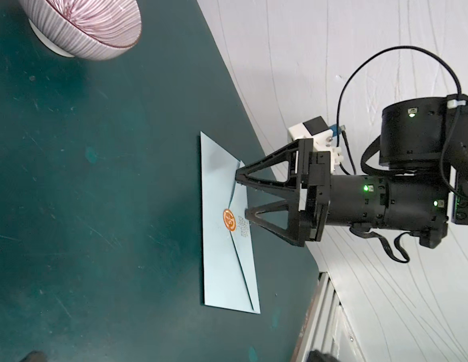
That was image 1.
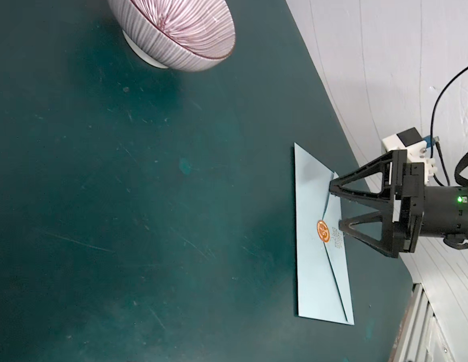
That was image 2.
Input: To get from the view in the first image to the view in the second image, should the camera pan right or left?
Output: left
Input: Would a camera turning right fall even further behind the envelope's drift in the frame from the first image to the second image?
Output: no
